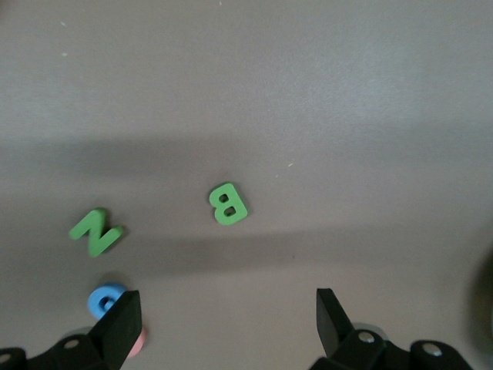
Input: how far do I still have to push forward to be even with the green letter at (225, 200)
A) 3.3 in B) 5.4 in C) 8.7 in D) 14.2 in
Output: A) 3.3 in
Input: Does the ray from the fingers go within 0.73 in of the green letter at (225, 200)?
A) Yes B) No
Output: B) No
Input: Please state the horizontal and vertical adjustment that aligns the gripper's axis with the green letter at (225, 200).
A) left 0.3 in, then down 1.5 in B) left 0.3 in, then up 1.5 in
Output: B) left 0.3 in, then up 1.5 in
